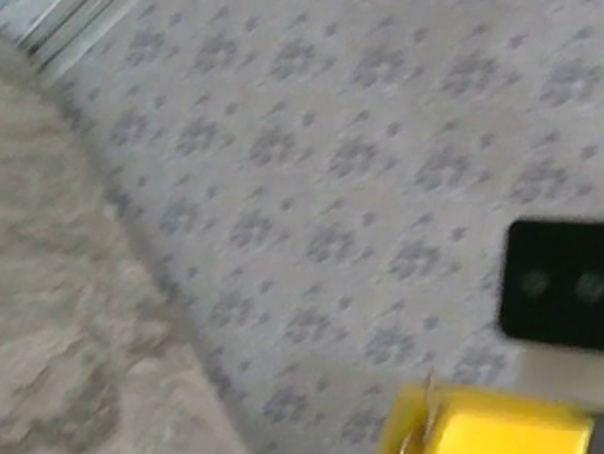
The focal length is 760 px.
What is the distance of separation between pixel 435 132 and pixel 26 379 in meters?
0.411

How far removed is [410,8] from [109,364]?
0.413 m

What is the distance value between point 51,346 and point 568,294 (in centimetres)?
46.2

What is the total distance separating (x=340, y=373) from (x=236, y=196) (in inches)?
8.08

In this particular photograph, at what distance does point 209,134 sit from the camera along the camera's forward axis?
78.0cm

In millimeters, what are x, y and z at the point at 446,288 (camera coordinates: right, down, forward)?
(130, 57, 696)

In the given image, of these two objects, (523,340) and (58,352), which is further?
(58,352)

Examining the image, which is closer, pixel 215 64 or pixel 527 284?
pixel 527 284

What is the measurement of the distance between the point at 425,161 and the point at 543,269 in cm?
49.5

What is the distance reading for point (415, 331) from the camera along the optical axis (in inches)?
27.72

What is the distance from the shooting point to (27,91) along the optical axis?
0.758 meters

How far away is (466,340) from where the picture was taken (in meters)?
0.689

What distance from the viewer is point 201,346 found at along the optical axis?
0.779 meters

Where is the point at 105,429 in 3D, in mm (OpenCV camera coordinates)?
(-157, 160, 579)

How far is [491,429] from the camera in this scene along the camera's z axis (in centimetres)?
15.1

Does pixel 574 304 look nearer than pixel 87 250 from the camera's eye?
Yes

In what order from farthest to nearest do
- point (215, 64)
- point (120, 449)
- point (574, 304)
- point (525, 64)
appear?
point (215, 64) → point (525, 64) → point (120, 449) → point (574, 304)

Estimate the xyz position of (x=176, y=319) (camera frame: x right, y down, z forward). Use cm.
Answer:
(-12.8, 9.4, 75.9)

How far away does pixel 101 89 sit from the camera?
2.709ft

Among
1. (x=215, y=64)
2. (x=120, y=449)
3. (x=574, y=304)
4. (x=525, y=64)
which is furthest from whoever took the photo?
(x=215, y=64)

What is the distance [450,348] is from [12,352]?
382 mm

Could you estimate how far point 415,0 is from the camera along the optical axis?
0.712 meters

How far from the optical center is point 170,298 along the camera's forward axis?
787 mm
